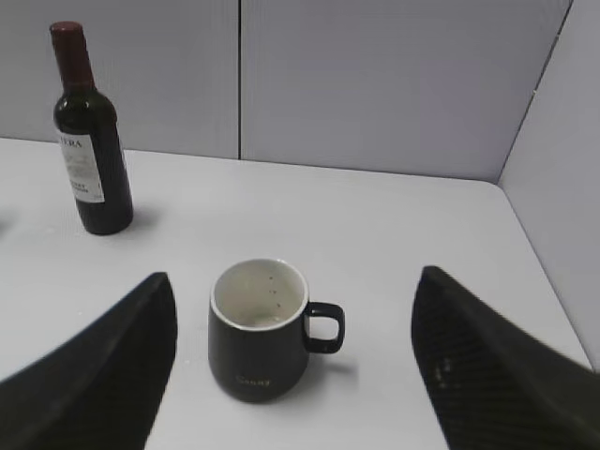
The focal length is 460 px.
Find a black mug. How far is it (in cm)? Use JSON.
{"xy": [264, 330], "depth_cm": 33.6}
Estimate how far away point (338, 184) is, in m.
0.642
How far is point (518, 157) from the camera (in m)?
0.620
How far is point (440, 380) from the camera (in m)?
0.104
